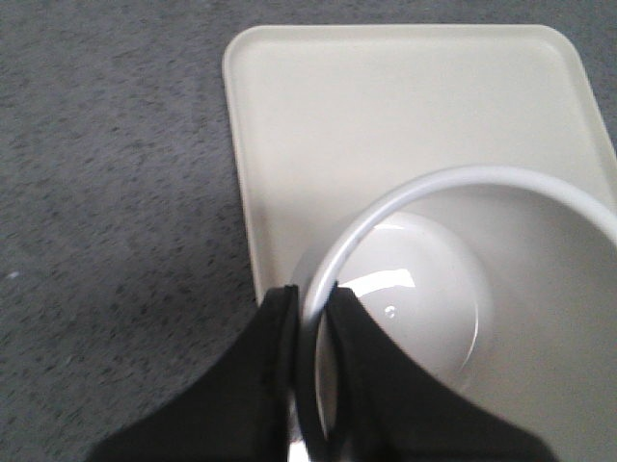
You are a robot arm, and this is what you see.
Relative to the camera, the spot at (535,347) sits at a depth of sixteen centimetres.
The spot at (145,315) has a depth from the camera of twenty-seven centimetres.
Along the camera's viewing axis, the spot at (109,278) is twenty-seven centimetres out.
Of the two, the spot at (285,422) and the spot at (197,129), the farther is the spot at (197,129).
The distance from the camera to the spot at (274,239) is thirty centimetres.
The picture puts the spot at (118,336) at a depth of twenty-six centimetres.
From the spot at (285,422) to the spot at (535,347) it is eleven centimetres.
